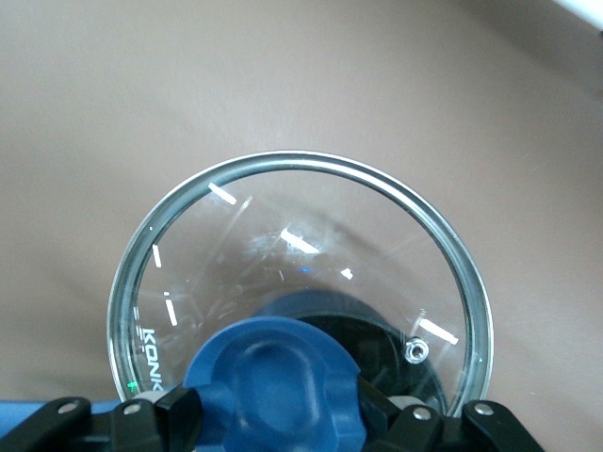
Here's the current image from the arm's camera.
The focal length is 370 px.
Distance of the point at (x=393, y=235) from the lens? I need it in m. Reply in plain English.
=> Roughly 0.292 meters from the viewpoint.
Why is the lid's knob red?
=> It isn't red; the knob is blue.
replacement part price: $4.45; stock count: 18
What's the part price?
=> $4.45
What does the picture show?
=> A wrist or gripper camera looks at a transparent round lid with a blue handle, with black gripper parts along the bottom edge.
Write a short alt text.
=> A round clear glass lid with a blue knob lies on a plain beige surface.
